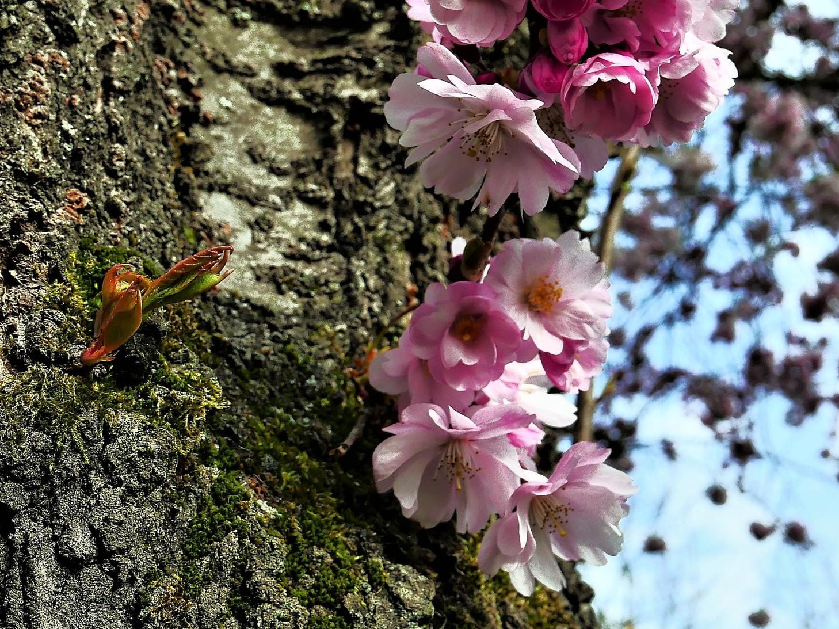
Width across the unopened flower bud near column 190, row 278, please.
0.008 metres
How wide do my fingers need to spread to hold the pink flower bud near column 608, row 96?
0.019 metres
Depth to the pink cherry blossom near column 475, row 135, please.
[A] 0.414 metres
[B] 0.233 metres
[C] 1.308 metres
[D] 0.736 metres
B
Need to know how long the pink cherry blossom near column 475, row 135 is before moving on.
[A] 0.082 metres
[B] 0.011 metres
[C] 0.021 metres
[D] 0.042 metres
D
